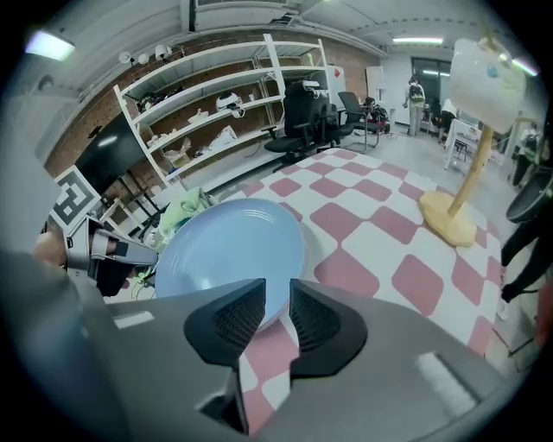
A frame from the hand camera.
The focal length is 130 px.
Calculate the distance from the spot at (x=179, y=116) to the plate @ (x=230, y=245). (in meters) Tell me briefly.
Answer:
That's roughly 2.39 m.
